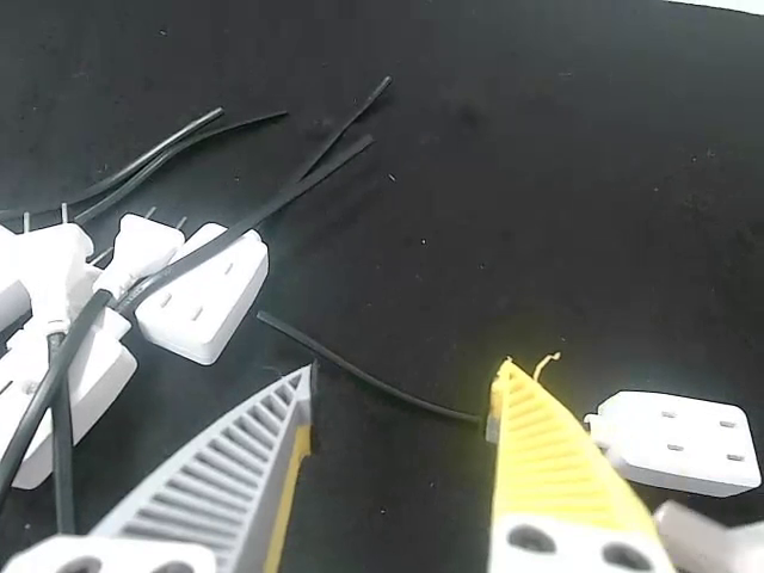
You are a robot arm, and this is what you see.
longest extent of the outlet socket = 0.049 meters
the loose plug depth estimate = 0.201 meters
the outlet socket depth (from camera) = 0.194 meters
